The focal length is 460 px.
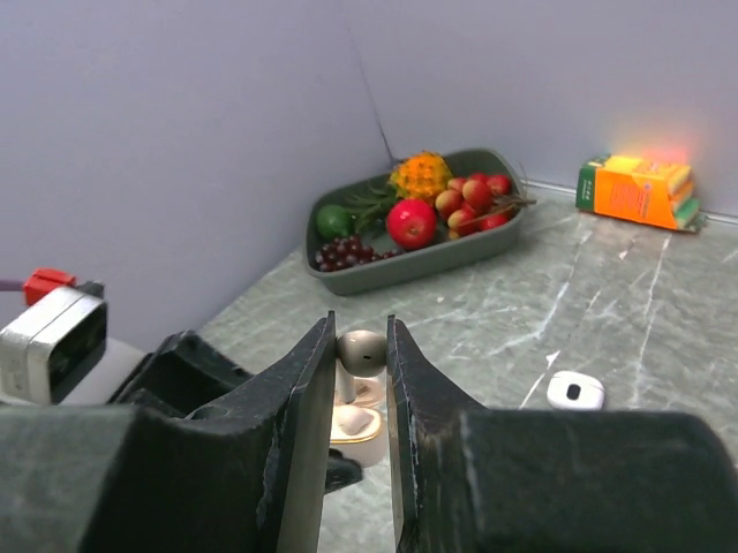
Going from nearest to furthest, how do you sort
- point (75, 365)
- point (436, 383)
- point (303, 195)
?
point (436, 383) → point (75, 365) → point (303, 195)

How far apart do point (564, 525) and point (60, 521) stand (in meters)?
0.032

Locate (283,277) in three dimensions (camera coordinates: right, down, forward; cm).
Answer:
(-16.6, 0.5, 79.9)

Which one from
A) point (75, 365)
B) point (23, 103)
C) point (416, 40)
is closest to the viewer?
point (75, 365)

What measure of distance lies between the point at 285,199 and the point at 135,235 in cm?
27.0

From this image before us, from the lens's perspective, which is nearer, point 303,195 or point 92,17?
point 92,17

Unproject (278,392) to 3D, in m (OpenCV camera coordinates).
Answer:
(-0.019, 0.022, 0.086)

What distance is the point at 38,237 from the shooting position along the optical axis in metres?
0.592

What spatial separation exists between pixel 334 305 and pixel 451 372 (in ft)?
0.748

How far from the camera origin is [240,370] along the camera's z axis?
26.5cm

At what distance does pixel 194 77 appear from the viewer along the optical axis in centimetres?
67.2

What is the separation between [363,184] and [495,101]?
26.5cm

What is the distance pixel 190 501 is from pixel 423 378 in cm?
6.8

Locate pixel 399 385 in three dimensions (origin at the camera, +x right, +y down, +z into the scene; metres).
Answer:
(0.004, 0.022, 0.091)

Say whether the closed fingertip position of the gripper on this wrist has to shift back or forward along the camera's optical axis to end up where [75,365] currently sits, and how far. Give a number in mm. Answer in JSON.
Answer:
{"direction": "forward", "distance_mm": 63}

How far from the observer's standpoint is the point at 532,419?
0.033 m

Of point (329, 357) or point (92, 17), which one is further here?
point (92, 17)

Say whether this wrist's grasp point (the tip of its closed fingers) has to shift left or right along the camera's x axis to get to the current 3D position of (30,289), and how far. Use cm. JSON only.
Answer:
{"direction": "left", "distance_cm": 16.5}

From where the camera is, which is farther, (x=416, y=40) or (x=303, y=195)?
(x=303, y=195)

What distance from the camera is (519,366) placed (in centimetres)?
53.0

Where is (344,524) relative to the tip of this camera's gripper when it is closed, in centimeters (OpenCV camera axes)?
(-0.2, 3.7, -4.9)

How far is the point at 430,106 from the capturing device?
84.3 centimetres

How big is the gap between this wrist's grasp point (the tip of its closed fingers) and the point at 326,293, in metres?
0.586

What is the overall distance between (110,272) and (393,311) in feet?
1.390

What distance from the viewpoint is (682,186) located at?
0.604 metres

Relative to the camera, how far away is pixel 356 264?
690mm

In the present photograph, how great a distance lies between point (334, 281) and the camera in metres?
0.675
